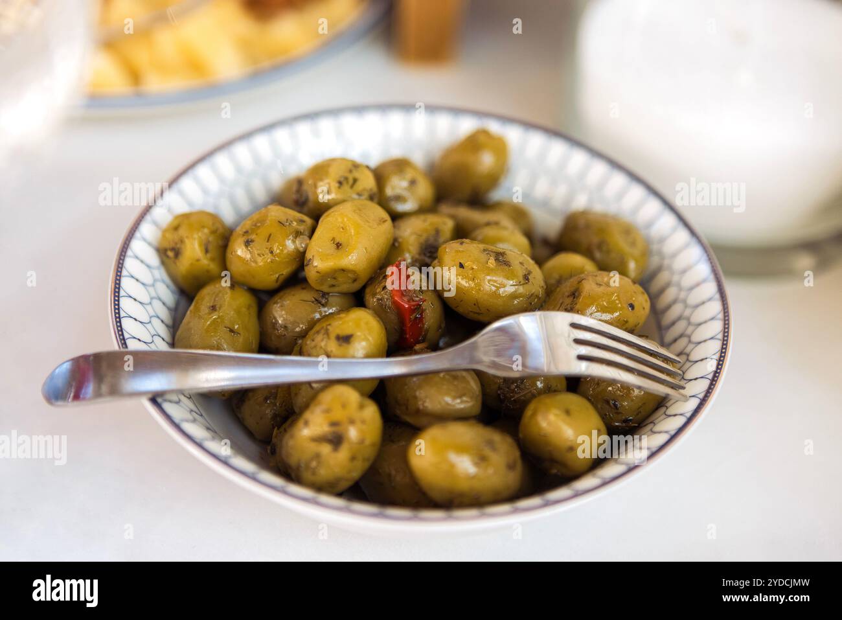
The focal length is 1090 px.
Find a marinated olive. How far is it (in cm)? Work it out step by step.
Location: (466, 464)
Edges: (407, 454), (522, 473)
Apparent size = √((522 − 407)² + (473 − 454)²) = 117 px
Actual size ≈ 2.6 cm
Depth = focal length × actual size ÷ apparent size = 1090 × 2.6 ÷ 117 = 24.2 cm
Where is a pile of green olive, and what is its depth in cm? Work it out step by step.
Location: (361, 314)
Edges: (166, 267), (657, 398)
Apparent size = √((657 − 166)² + (398 − 267)²) = 508 px
Actual size ≈ 12.8 cm
Depth = focal length × actual size ÷ apparent size = 1090 × 12.8 ÷ 508 = 27.5 cm
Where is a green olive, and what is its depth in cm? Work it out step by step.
Location: (333, 440)
Edges: (300, 482), (365, 398)
Apparent size = √((365 − 300)² + (482 − 398)²) = 106 px
Actual size ≈ 2.4 cm
Depth = focal length × actual size ÷ apparent size = 1090 × 2.4 ÷ 106 = 24.7 cm
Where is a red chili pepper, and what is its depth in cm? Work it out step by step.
Location: (407, 309)
Edges: (399, 260), (413, 345)
Apparent size = √((413 − 399)² + (345 − 260)²) = 86 px
Actual size ≈ 2.1 cm
Depth = focal length × actual size ÷ apparent size = 1090 × 2.1 ÷ 86 = 26.6 cm
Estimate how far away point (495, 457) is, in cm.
24.3
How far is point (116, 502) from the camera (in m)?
0.280
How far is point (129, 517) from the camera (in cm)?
27.7
